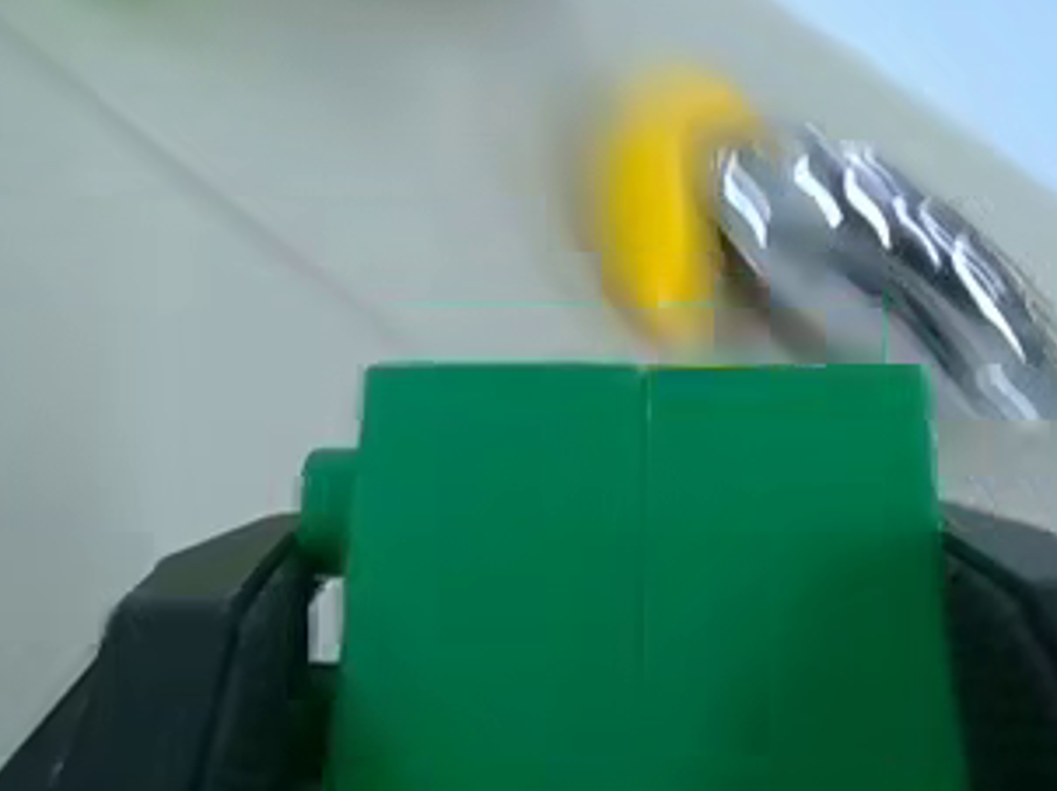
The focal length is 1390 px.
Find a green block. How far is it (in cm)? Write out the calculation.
Location: (642, 670)
Endpoints: (344, 638), (943, 638)
Span in pixels = 943 - 344 = 599 px
Real span ≈ 3.8 cm
Depth = focal length · real span / span in pixels = 1390 · 3.8 / 599 = 8.8 cm
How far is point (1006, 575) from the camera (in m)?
0.081
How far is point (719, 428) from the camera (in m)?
0.093
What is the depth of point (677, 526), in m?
0.090
